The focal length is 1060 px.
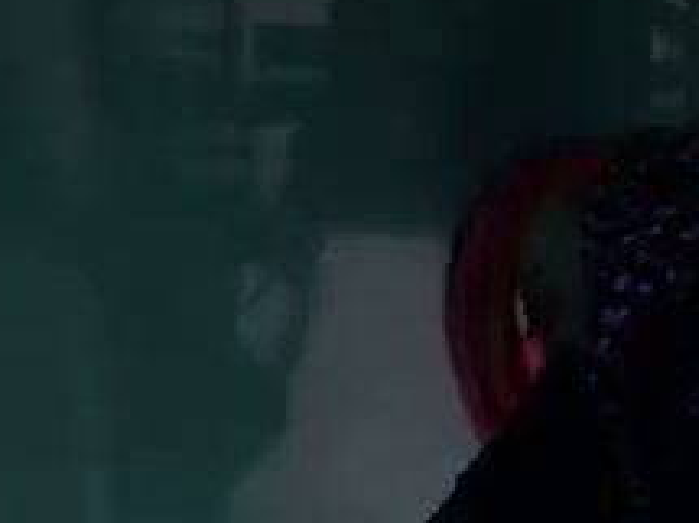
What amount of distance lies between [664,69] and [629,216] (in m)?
0.036

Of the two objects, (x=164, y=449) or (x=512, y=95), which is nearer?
(x=512, y=95)

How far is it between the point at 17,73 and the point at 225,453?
0.058m

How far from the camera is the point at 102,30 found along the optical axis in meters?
0.134

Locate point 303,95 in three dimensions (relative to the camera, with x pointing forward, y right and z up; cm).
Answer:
(13.4, -0.5, 2.1)

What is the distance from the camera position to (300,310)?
0.146 metres

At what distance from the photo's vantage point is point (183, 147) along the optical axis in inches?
5.44

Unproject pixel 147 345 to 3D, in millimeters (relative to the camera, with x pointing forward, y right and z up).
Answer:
(150, -26, -11)

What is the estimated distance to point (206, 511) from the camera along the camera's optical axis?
0.159 m

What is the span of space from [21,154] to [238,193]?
2.7cm

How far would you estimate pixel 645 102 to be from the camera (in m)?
0.131

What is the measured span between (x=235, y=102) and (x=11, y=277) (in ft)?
0.127

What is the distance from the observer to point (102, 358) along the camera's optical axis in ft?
0.496

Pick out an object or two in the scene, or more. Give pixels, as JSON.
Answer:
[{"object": "dark purple cable", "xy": [664, 290]}]

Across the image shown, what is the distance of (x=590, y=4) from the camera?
0.417 feet

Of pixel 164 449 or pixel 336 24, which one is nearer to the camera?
pixel 336 24

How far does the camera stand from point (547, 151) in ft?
0.442
